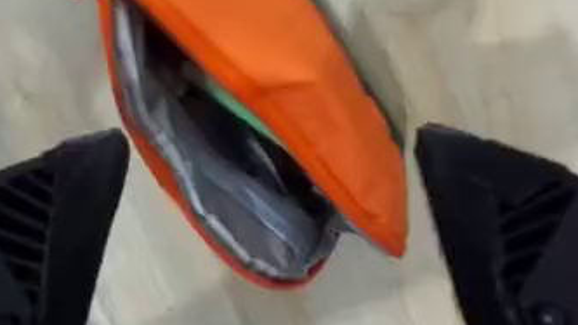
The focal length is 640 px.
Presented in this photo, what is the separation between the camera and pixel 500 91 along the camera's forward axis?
13.85 inches

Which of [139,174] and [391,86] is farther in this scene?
[139,174]

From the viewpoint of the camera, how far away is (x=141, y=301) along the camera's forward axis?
433 millimetres

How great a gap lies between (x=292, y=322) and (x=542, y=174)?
30.3cm

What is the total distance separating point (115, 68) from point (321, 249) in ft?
0.51

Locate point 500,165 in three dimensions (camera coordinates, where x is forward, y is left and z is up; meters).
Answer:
(0.160, -0.052, -0.001)

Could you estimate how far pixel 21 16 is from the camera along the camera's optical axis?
35.3cm

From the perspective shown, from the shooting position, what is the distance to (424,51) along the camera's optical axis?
1.132 feet

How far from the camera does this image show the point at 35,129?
384 millimetres

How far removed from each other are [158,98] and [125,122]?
0.063 feet

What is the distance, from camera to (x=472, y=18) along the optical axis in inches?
13.20

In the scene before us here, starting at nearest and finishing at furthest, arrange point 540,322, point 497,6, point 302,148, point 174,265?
point 540,322 → point 302,148 → point 497,6 → point 174,265

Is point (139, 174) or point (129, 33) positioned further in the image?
point (139, 174)

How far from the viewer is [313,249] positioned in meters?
0.35

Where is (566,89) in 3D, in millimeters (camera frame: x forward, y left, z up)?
(349, -151, 40)

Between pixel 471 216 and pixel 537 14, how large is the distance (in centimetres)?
22.2

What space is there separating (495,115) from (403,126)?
5.1 cm

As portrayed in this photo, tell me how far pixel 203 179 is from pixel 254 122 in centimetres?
3.8

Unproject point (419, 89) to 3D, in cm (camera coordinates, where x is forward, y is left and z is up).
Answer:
(35.5, -7.2, 4.1)

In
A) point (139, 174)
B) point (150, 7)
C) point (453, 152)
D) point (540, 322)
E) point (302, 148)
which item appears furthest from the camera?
point (139, 174)

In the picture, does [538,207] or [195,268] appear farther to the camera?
[195,268]

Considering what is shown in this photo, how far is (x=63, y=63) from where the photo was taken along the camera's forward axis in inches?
14.32

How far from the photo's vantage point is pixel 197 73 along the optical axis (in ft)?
1.01
